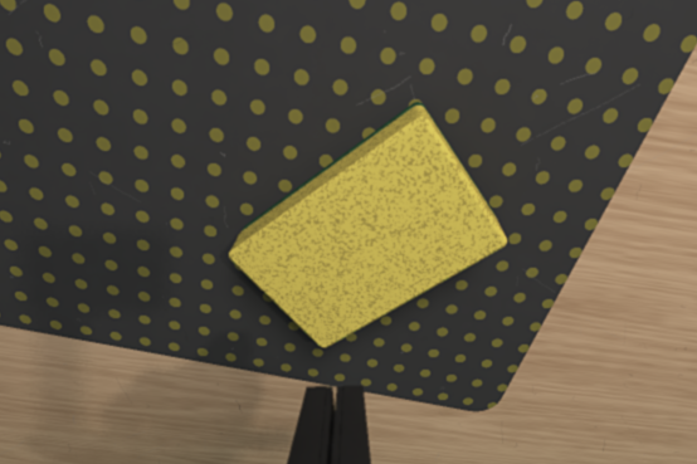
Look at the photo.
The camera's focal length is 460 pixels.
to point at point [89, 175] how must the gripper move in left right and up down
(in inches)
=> left: 5.1 / up: 0.4
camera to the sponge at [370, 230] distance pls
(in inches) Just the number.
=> 8.3
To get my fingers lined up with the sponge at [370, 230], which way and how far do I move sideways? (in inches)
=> right: 0.4
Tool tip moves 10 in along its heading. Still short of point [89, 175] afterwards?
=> Nope.
